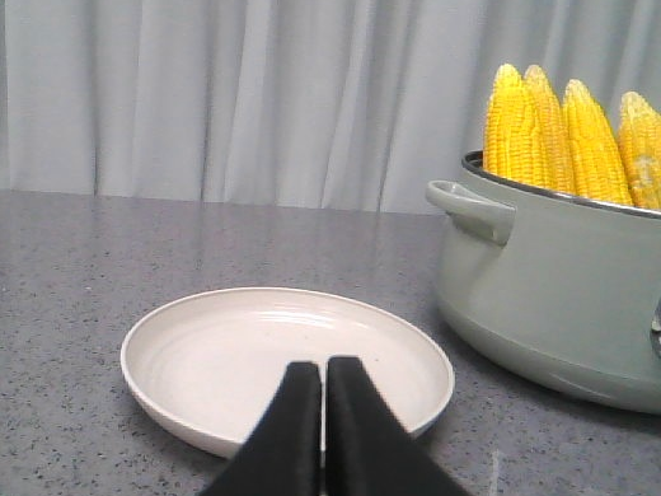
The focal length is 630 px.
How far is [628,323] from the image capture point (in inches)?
14.51

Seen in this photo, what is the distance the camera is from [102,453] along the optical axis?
0.32m

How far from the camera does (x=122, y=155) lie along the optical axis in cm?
78.5

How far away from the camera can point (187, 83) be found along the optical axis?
76.7 centimetres

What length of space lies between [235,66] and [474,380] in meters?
0.52

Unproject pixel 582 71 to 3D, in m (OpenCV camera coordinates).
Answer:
(0.348, -0.243, 0.878)

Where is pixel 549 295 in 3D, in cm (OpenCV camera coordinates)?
(13.3, 2.9, 38.7)

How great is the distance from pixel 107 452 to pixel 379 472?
0.28 metres

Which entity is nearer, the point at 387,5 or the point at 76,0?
the point at 76,0

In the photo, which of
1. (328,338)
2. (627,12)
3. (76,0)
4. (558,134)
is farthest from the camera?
(627,12)

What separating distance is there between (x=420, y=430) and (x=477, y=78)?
0.63 metres

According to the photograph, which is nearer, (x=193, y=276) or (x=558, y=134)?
(x=558, y=134)

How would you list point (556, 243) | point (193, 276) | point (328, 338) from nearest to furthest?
1. point (556, 243)
2. point (328, 338)
3. point (193, 276)

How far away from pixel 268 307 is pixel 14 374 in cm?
17.2

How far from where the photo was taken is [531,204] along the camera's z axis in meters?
0.39

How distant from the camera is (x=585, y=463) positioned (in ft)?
1.17

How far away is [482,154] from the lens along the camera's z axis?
51.3 centimetres

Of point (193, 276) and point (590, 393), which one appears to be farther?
point (193, 276)

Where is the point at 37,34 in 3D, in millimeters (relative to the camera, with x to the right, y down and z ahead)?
(-332, -242, 713)

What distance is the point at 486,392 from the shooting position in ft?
1.37

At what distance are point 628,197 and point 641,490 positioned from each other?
0.25 metres

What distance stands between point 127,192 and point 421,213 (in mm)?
395

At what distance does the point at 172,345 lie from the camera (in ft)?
1.31
